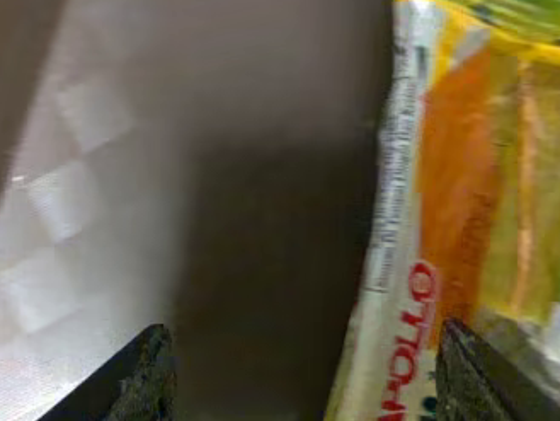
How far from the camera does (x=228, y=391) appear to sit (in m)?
0.108

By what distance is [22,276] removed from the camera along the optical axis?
0.352 feet

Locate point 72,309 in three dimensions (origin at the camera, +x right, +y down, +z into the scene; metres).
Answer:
(-0.039, 0.019, 0.107)

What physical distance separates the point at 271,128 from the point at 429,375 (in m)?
0.054

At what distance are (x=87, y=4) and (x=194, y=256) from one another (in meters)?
0.053

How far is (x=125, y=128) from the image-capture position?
10.7 centimetres

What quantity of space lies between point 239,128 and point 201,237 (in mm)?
22

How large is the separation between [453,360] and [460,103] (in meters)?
0.048

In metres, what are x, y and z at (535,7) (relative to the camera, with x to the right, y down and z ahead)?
(0.050, -0.039, 0.103)

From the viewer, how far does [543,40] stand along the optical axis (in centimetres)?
10.2

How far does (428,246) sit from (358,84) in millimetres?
34

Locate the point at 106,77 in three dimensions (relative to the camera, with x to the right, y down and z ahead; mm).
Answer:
(-34, -26, 106)

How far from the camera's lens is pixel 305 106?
0.107 m

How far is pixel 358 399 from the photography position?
0.098 meters

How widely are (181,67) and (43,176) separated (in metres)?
0.034

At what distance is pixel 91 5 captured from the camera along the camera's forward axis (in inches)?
4.17

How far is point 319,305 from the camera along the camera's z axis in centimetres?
10.8

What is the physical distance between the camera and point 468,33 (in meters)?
0.104
